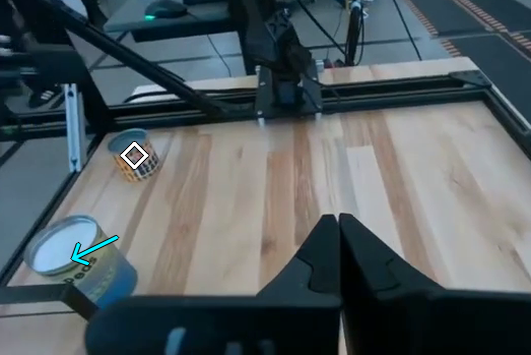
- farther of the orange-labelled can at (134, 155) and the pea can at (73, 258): the orange-labelled can
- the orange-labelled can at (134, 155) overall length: 0.083 m
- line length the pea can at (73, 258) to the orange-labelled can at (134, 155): 0.225 m
